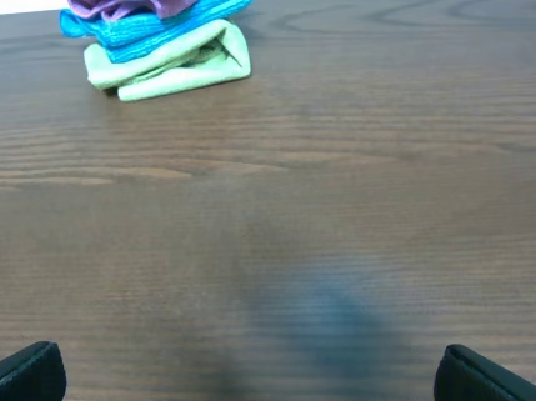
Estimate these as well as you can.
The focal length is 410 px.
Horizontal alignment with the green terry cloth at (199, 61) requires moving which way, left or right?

Left.

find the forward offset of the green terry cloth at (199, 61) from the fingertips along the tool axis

0.348 m.

